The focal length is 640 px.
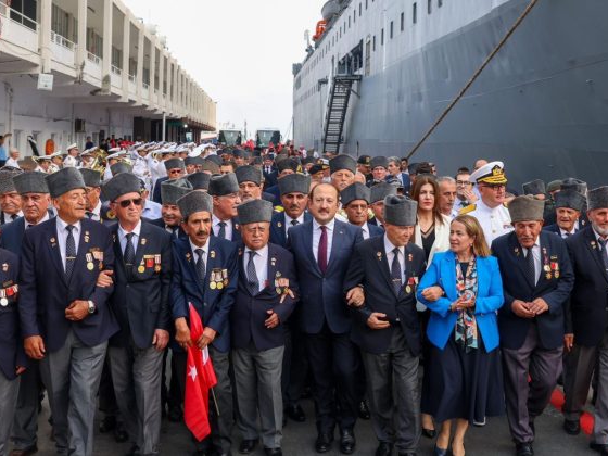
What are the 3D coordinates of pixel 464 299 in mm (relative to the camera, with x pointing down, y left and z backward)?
(493, -1110, -4375)

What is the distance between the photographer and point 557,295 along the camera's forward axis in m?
4.66

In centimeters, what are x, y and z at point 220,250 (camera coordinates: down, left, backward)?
(16, 60, -460)

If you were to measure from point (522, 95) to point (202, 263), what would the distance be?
907cm

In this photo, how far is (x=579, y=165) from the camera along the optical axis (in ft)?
32.4

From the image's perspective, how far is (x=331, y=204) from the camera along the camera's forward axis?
4937 millimetres

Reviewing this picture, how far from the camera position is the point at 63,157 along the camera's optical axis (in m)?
15.8

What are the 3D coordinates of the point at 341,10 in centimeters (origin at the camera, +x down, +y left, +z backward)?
(-1296, -224, -3785)

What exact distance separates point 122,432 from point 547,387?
3.30m

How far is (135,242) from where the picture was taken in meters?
4.54

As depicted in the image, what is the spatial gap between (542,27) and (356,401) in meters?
8.46

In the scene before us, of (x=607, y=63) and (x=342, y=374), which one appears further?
(x=607, y=63)

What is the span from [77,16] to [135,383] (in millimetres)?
26240

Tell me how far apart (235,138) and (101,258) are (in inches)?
2037

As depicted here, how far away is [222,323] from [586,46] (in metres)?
7.87

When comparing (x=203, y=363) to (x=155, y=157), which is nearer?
(x=203, y=363)

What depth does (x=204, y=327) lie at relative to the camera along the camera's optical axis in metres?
4.52

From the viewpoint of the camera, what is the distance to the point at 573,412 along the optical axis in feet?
16.5

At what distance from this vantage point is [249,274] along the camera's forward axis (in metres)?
4.68

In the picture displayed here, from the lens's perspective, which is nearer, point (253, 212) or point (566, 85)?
point (253, 212)

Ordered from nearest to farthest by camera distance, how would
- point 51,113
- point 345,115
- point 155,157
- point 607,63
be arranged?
point 607,63
point 155,157
point 51,113
point 345,115

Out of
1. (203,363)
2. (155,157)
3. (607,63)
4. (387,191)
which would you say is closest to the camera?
(203,363)

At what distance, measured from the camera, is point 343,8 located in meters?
36.8
